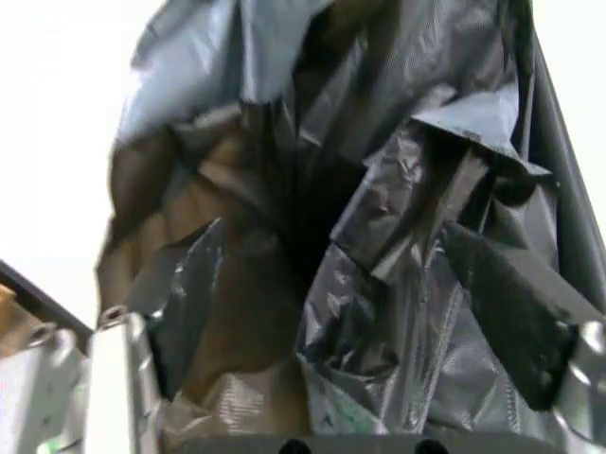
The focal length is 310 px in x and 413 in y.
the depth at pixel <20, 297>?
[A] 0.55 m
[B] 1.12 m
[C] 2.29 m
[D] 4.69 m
[A]

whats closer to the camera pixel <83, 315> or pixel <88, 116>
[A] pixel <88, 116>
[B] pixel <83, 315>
[A]

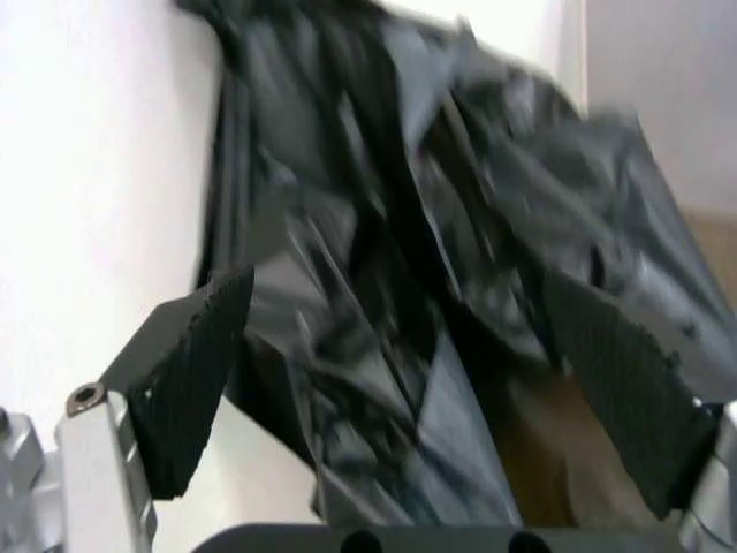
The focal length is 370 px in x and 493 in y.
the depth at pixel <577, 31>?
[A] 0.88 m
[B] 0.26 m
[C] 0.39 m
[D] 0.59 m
[D]

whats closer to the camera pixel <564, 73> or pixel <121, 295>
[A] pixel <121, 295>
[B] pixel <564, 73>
[A]

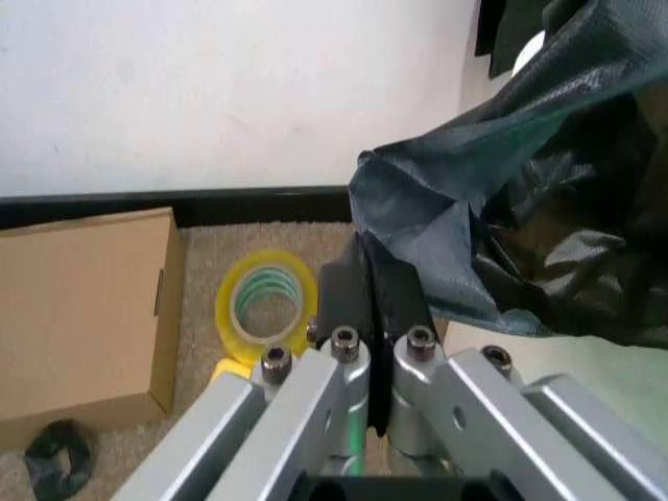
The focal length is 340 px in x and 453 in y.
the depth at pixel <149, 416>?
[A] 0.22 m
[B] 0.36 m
[B]

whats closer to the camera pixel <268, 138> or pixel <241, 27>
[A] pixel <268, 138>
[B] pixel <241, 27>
[B]

